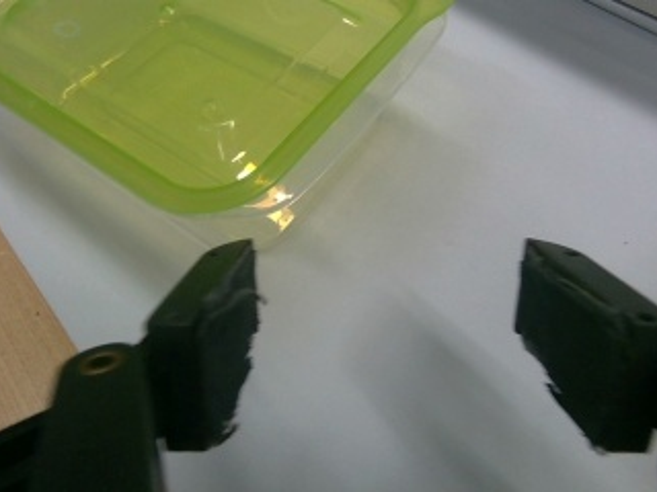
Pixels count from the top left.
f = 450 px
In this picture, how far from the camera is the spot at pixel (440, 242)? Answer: roughly 15.0 cm
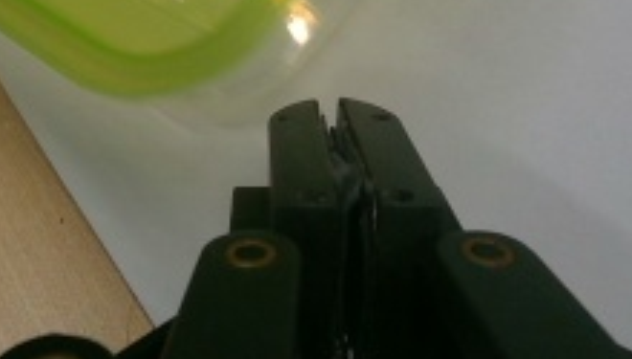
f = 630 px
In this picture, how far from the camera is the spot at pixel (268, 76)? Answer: roughly 14.5 cm
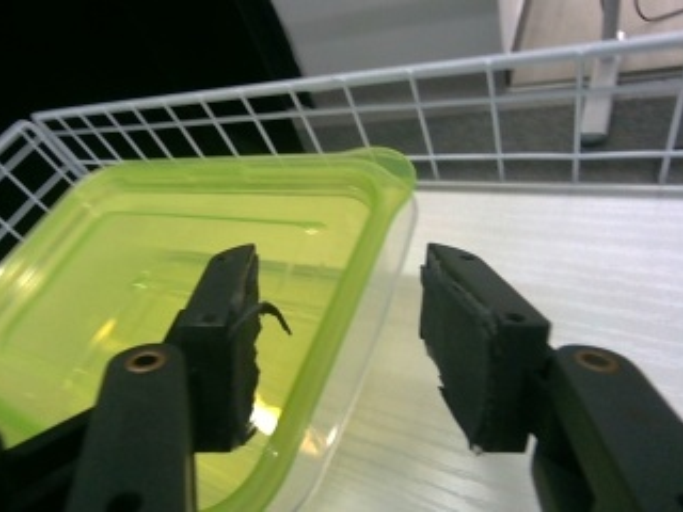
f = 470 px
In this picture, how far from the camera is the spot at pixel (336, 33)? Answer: roughly 165.7 cm
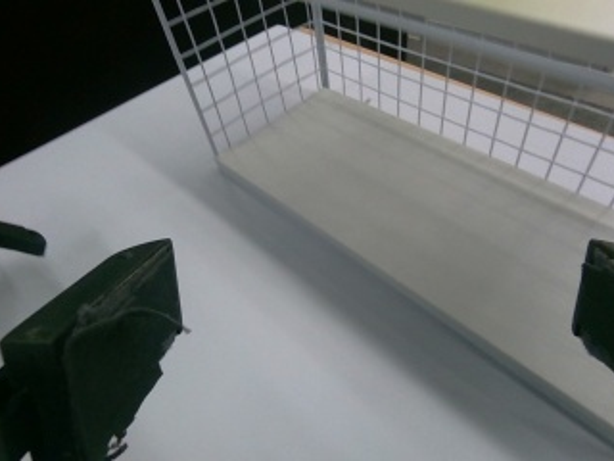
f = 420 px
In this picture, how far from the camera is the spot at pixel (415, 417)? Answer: roughly 24.3 cm
